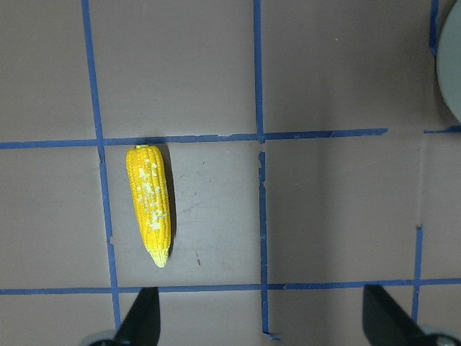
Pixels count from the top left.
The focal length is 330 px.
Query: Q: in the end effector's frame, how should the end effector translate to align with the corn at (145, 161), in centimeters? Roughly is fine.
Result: left by 13, then up by 4
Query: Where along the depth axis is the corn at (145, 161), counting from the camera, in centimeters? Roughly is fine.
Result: 45
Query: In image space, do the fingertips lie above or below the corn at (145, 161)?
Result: below
